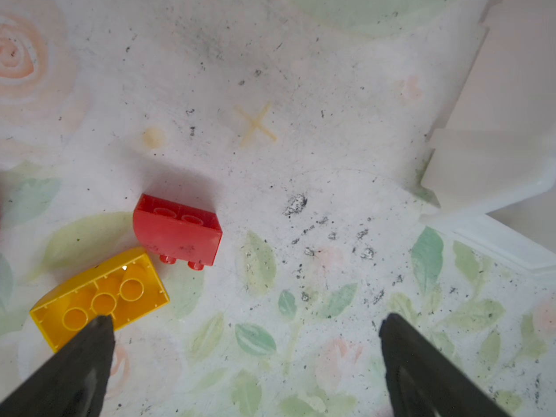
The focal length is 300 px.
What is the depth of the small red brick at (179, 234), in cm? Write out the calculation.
Physical size ≈ 4.5 cm
Edges: (132, 222), (218, 245)
Apparent size = √((218 - 132)² + (245 - 222)²) = 89 px
Depth = focal length · physical size / apparent size = 300 · 4.5 / 89 = 15.2 cm
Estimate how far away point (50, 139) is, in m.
0.16
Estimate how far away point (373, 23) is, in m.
0.20
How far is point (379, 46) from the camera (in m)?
0.20
